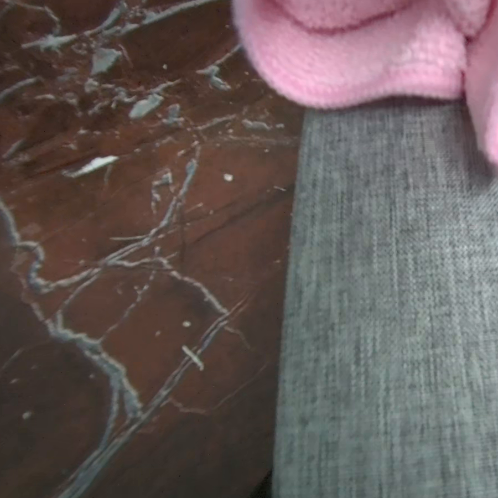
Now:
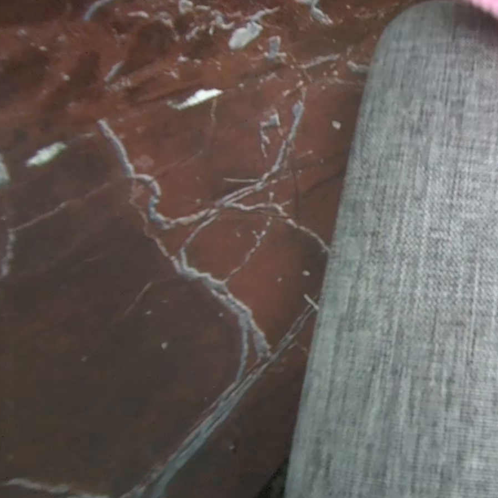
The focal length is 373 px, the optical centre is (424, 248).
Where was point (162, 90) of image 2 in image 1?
[59, 161]
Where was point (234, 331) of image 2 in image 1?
[105, 392]
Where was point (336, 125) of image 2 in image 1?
[228, 178]
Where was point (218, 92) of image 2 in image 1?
[114, 158]
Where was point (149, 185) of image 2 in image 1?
[33, 251]
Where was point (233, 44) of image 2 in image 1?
[133, 114]
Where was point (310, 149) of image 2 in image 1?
[200, 202]
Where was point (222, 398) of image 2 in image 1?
[83, 468]
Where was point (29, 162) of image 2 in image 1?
out of view
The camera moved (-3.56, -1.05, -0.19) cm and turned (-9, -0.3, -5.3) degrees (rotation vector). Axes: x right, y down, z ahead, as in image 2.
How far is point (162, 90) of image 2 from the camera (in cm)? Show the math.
Same point in image 1: (59, 161)
Lens distortion: small, but non-square pixels can throw off triangulation
Depth by eye ≈ 12.9 cm
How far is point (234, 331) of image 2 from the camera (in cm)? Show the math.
Same point in image 1: (105, 392)
Lens distortion: small, but non-square pixels can throw off triangulation
Depth by eye ≈ 11.2 cm
